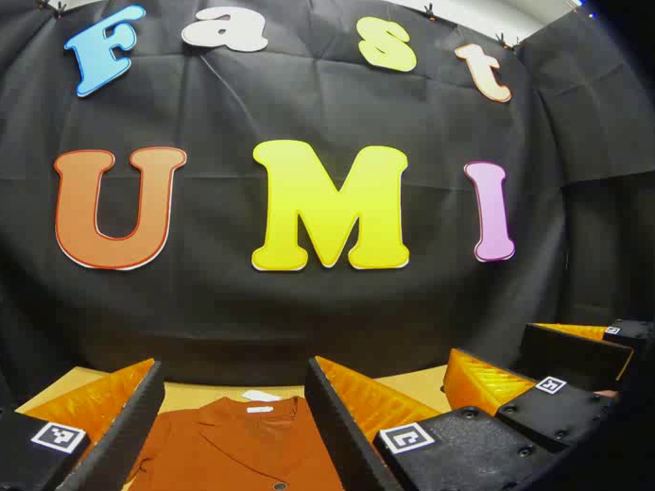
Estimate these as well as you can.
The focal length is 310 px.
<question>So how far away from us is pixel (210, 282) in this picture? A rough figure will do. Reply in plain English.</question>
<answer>Maybe 563 mm.</answer>
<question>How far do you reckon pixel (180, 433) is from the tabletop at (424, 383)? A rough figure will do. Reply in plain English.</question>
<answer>Roughly 591 mm in a straight line.</answer>
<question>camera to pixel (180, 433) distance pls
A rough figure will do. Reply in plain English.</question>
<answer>About 402 mm.</answer>
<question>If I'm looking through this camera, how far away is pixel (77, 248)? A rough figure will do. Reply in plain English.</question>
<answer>Roughly 477 mm.</answer>
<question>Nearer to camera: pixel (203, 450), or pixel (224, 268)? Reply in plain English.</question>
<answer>That's pixel (203, 450).</answer>
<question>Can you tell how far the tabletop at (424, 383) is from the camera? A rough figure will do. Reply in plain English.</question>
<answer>The depth is 692 mm.</answer>
